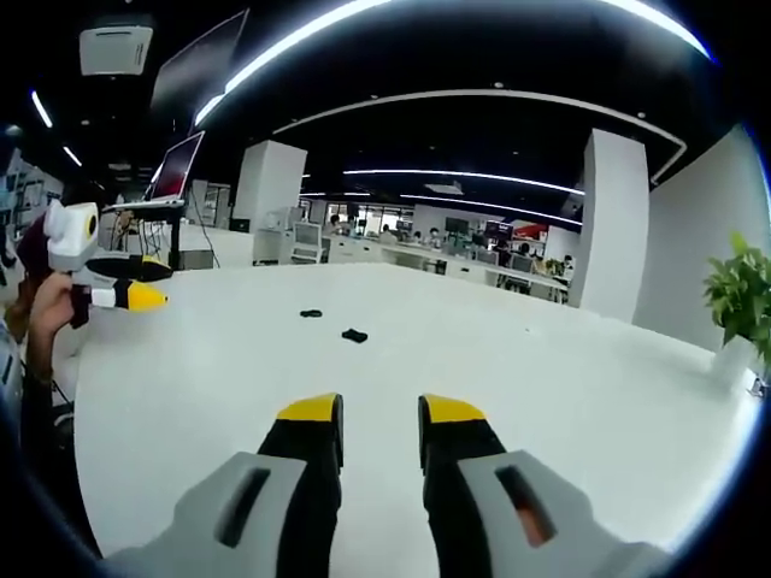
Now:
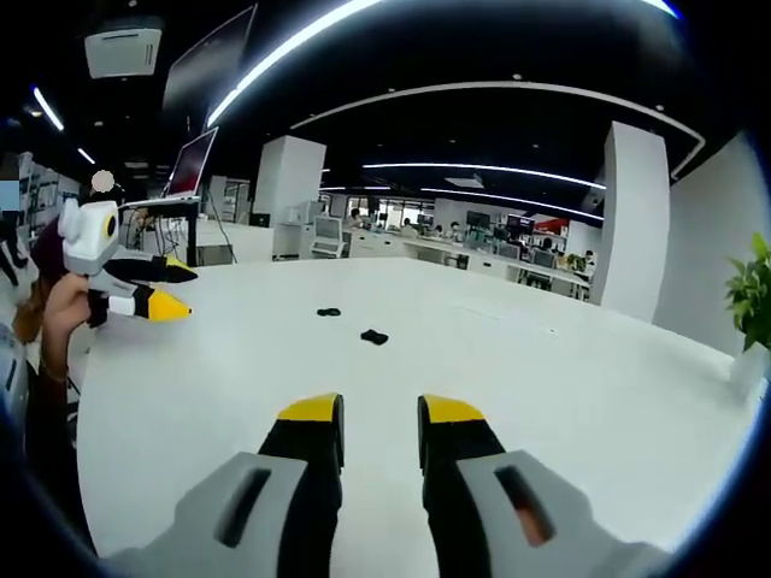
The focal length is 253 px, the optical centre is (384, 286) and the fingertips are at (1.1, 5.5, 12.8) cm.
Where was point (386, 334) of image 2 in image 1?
[366, 333]
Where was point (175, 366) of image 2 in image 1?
[162, 366]
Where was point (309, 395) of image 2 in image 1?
[307, 395]
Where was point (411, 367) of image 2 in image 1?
[399, 367]
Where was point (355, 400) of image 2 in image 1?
[351, 399]
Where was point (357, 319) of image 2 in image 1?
[338, 320]
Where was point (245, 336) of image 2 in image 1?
[230, 337]
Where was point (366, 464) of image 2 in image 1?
[365, 464]
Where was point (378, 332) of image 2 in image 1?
[358, 331]
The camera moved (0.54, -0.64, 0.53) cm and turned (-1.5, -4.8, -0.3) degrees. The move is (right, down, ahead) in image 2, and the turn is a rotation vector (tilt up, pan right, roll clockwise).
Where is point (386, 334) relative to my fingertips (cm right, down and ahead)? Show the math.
Match in image 1: (366, 333)
Lens distortion: small
With the camera's turn undone = (366, 333) rotated by (1.5, 4.8, 0.3) degrees = (387, 326)
Parallax in y = 326 − 334 = -8 px, too small to triangulate
Estimated depth ≈ 33.4 cm
Right of the camera = (x − centre x) × depth ÷ focal length = (386 − 384) × 33.4 ÷ 253 = 0.3 cm
Down from the camera = (y − centre y) × depth ÷ focal length = (334 − 286) × 33.4 ÷ 253 = 6.3 cm
From the fingertips = (right, down, depth) − fingertips = (0.3, 6.3, 33.4) − (1.1, 5.5, 12.8) = (-0.8, 0.8, 20.6) cm
Between the fingers? no
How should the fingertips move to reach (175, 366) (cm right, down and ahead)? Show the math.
Match in image 1: (162, 366)
Lens distortion: too large to triangulate
Estimated depth ≈ 17.6 cm
Right of the camera ≈ -20.6 cm
Down from the camera ≈ 7.9 cm
From the fingertips = (right, down, depth) − fingertips = (-20.6, 7.9, 17.6) − (1.1, 5.5, 12.8) = (-21.7, 2.4, 4.8) cm
Between the fingers? no
